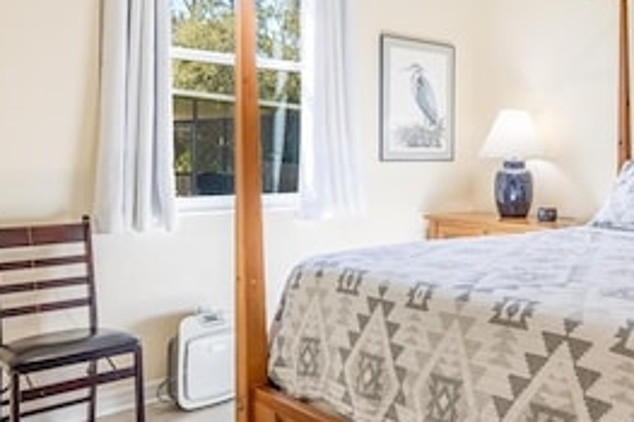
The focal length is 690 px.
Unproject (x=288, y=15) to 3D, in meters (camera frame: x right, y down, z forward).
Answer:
(-0.13, -1.05, 3.79)

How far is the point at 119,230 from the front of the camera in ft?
10.5

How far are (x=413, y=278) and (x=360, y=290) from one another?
0.15 m

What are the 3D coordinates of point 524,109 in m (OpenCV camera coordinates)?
(1.27, -0.62, 4.03)

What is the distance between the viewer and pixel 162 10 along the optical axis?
3240 millimetres

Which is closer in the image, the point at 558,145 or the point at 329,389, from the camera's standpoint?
the point at 329,389

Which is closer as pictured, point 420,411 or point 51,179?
point 420,411

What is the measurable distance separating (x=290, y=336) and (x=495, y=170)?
8.50 ft

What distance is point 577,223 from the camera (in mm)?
3544

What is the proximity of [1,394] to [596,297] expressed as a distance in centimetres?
236

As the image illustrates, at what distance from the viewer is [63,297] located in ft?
10.3

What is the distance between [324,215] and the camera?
3796 mm

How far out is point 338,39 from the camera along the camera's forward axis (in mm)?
3745

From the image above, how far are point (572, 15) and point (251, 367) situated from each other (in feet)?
8.92

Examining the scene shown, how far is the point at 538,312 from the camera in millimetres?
1377

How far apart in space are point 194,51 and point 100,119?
0.56 m

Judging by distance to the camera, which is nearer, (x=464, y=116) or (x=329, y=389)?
(x=329, y=389)

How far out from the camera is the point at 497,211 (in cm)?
400

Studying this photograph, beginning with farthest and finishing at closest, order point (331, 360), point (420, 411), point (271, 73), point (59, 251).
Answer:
point (271, 73) > point (59, 251) > point (331, 360) > point (420, 411)

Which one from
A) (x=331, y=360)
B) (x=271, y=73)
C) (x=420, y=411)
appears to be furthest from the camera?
(x=271, y=73)

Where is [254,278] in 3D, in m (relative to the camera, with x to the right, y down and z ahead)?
(-0.16, 0.19, 2.14)

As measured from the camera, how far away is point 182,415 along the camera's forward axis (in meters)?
3.26

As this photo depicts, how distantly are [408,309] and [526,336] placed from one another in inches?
14.8
